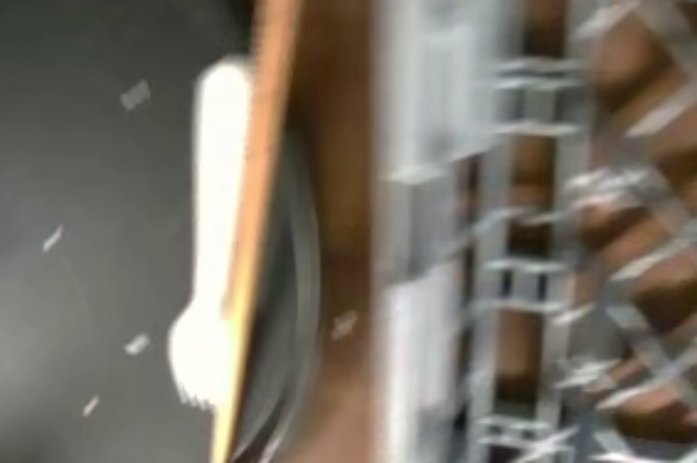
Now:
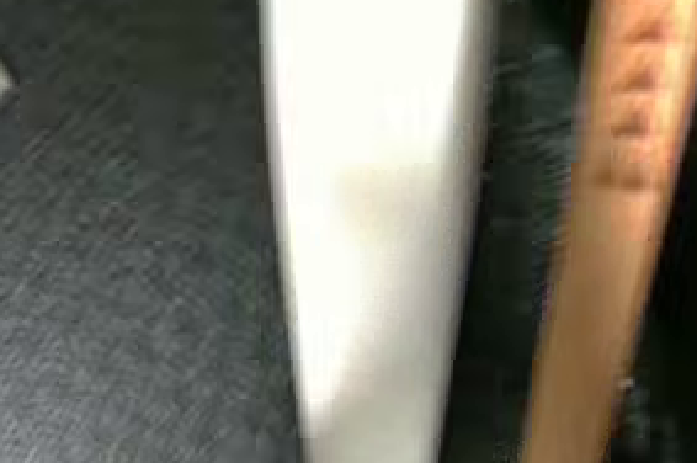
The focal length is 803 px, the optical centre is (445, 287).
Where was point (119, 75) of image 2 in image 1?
[158, 98]
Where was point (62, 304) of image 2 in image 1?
[134, 159]
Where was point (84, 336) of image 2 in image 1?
[139, 170]
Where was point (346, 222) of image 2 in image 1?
[210, 149]
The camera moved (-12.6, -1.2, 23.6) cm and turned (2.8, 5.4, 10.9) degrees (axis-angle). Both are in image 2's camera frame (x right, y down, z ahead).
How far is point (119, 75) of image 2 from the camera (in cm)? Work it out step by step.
Match in image 1: (158, 98)
Lens distortion: small
With the camera's turn undone = (158, 98) rotated by (-2.8, -5.4, -10.9) degrees = (44, 198)
Parallax in y = 198 − 75 = 123 px
Pixels from centre = 198 − 287 = -89 px
Depth = (focal length × move down − pixels from centre × move ahead) / parallax = (803 × (-1.2) − (-89) × 23.6) / 123 = (-963.6 − (-2100.4)) / 123 = 1136.8 / 123 = 9.2 cm
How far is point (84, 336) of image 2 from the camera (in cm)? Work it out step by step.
Match in image 1: (139, 170)
Lens distortion: small
With the camera's turn undone = (139, 170) rotated by (-2.8, -5.4, -10.9) degrees = (37, 275)
Parallax in y = 275 − 336 = -61 px
Pixels from centre = 275 − 287 = -12 px
Depth = (focal length × move down − pixels from centre × move ahead) / parallax = (803 × (-1.2) − (-12) × 23.6) / (-61) = (-963.6 − (-283.2)) / (-61) = -680.4 / (-61) = 11.2 cm
